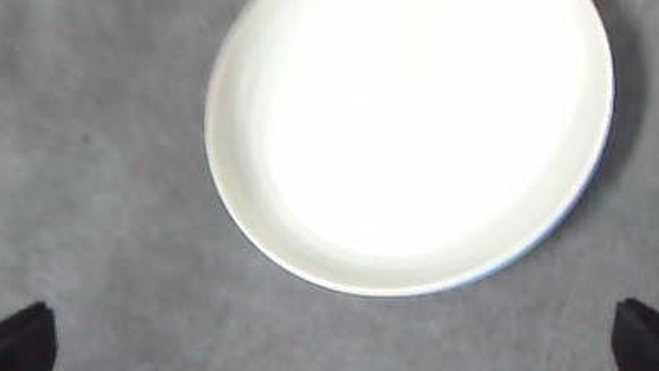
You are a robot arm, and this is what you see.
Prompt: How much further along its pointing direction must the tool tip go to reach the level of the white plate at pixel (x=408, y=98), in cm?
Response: roughly 27.7 cm

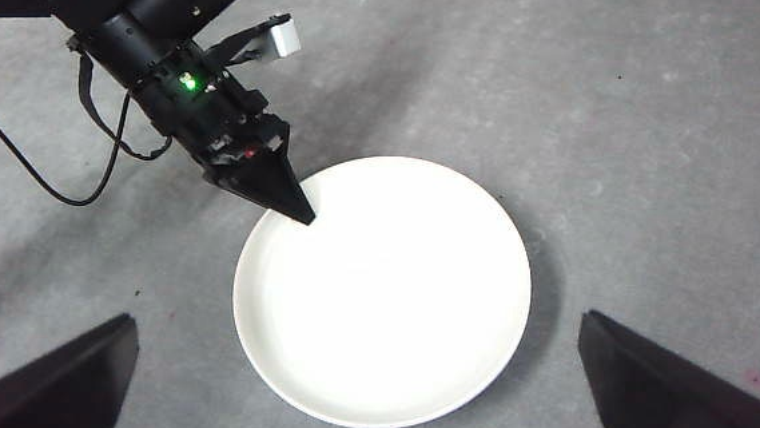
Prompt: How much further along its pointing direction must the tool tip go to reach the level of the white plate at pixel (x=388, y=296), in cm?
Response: roughly 27.7 cm

